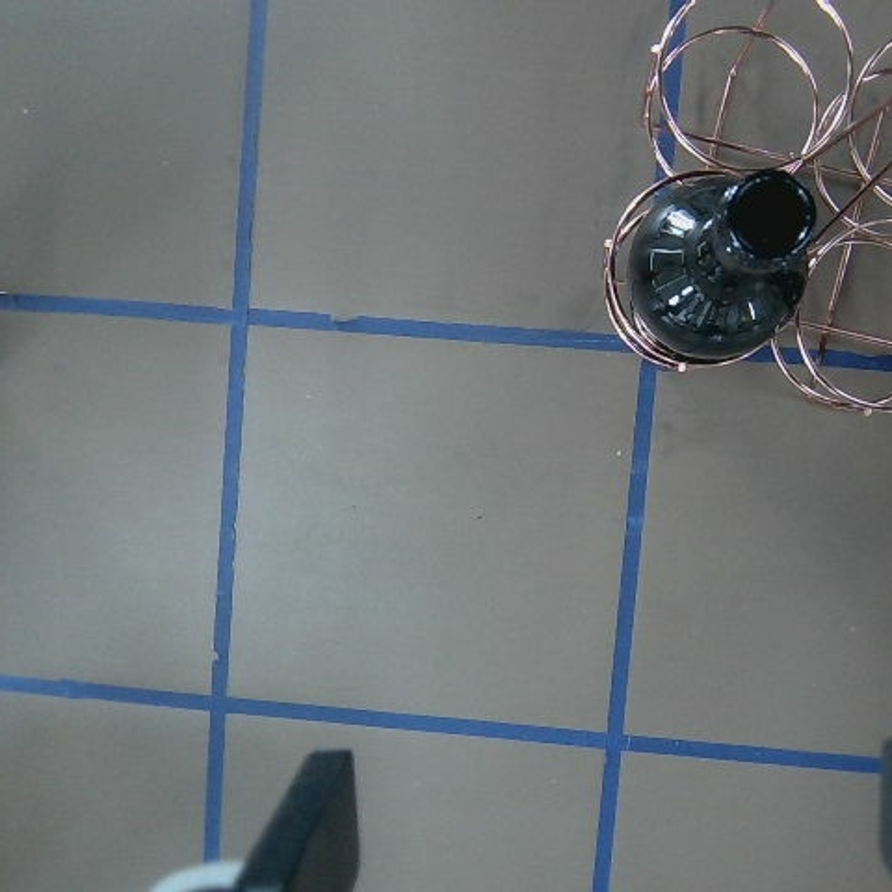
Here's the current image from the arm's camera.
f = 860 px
[request] Where does the bottle seen at 720,246 sit laterally compared with the fingertips? [cm] Digits only. Count right as positive.
[reply] 3.9
[request] For the bottle seen at 720,246, give the up-or-down offset from the gripper's boresight in the wrist image. [cm] Digits only. Use signs: + is down.
[reply] -11.0
[request] Suppose you drive the end effector forward by 17 centimeters. Would you still come up short of the bottle seen at 720,246?
[reply] no
